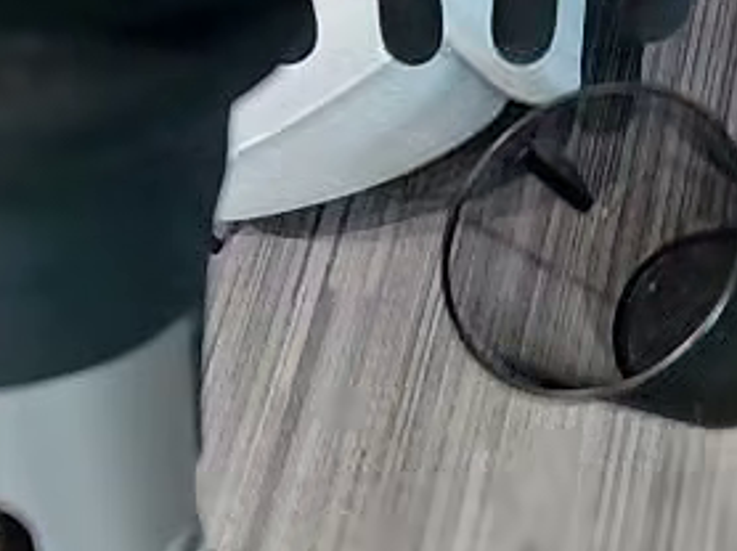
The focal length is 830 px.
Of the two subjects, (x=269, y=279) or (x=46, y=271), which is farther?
(x=269, y=279)

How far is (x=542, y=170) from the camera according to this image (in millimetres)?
623

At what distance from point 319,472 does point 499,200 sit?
414 mm

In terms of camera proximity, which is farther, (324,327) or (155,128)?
(324,327)

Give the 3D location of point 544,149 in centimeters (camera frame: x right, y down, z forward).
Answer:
(13.1, -9.4, 60.7)

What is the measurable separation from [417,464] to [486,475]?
0.075 meters

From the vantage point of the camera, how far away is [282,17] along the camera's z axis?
60mm

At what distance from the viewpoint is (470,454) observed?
0.785m

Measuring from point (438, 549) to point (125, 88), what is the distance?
772 millimetres

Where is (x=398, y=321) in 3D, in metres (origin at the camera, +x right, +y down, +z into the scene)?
(0.034, 0.047, 0.878)

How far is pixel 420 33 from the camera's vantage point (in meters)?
0.217

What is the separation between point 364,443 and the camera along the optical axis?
859 millimetres

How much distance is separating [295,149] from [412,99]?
4.17 inches

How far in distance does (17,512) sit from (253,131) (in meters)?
0.597

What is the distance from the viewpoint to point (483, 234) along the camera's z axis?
22.97 inches

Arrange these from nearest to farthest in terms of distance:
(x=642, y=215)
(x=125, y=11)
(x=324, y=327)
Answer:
1. (x=125, y=11)
2. (x=642, y=215)
3. (x=324, y=327)

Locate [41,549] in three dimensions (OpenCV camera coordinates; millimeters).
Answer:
(-28, 23, 72)

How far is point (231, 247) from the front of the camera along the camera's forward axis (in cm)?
110.6

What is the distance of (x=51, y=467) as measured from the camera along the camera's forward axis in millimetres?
68

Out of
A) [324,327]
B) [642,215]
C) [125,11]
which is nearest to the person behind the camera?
[125,11]

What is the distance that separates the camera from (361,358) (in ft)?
2.940

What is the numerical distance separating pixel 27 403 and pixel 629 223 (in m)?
0.686

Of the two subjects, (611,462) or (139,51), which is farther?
(611,462)
